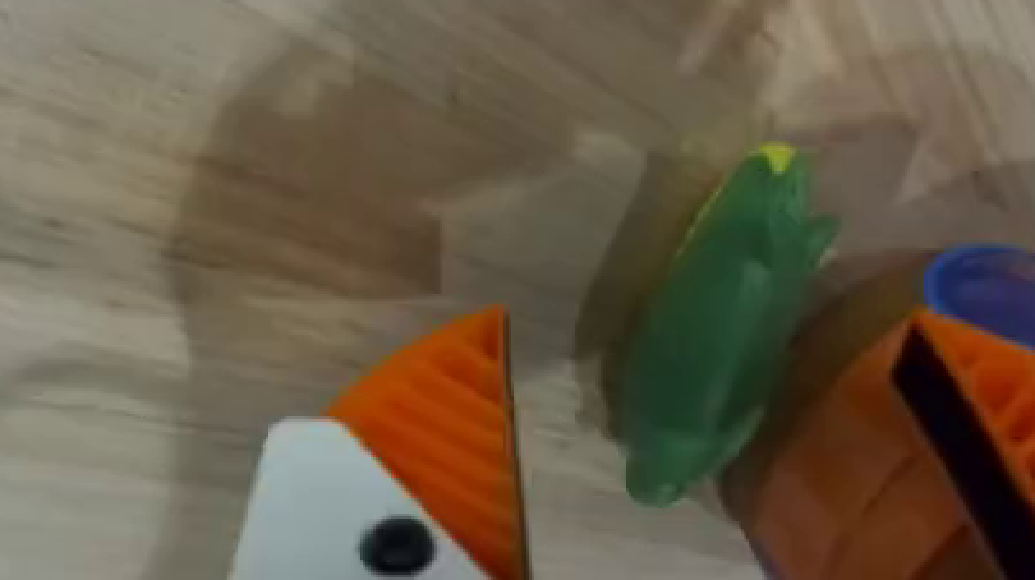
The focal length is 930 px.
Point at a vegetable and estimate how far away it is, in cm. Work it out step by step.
Position in the image: (714, 346)
Edge pixels: (644, 504), (790, 147)
Size in pixels = √((790 − 644)² + (504 − 147)²) = 386 px
Real size ≈ 9.3 cm
Depth = focal length × real size / size in pixels = 930 × 9.3 / 386 = 22.4 cm
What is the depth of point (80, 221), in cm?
17.3
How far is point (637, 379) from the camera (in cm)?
22.3
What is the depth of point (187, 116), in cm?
16.8
